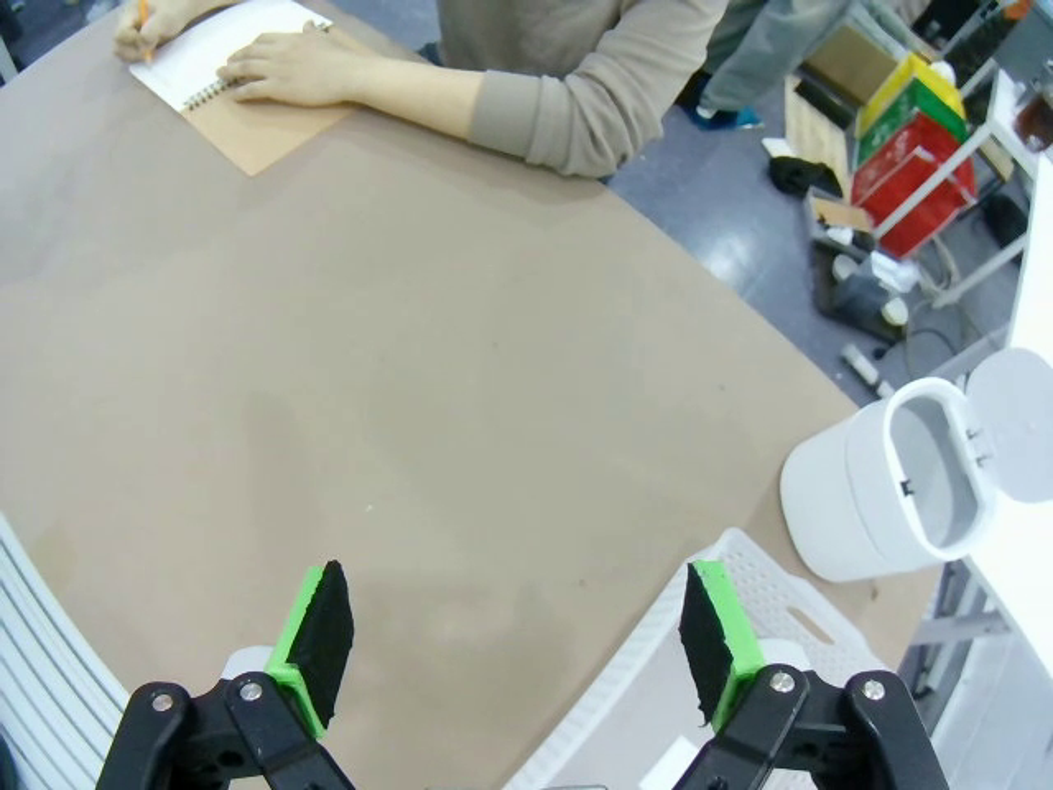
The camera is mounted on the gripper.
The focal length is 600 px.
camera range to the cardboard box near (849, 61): 1.959 m
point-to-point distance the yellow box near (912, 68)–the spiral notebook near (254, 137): 2.381 m
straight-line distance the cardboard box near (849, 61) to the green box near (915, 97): 0.512 m
